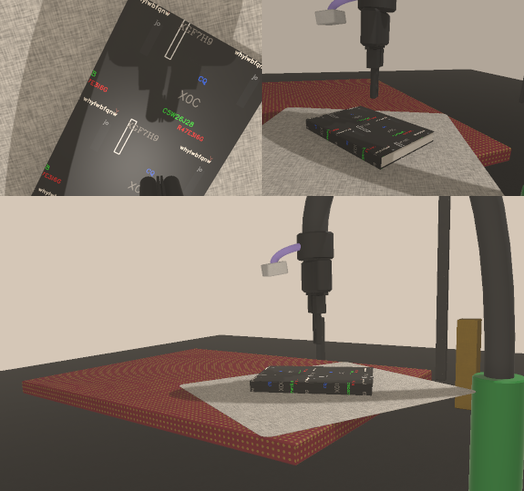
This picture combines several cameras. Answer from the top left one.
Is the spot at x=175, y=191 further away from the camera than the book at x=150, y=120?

No.

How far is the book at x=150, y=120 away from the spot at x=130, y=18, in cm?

Roughly 9.6 cm.

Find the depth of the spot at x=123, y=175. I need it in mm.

Roughly 212 mm.

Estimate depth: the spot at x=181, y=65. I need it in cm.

Roughly 18.8 cm.

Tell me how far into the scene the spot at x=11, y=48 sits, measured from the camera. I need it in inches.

Roughly 8.6 in.

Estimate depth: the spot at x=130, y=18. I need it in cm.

Roughly 18.4 cm.

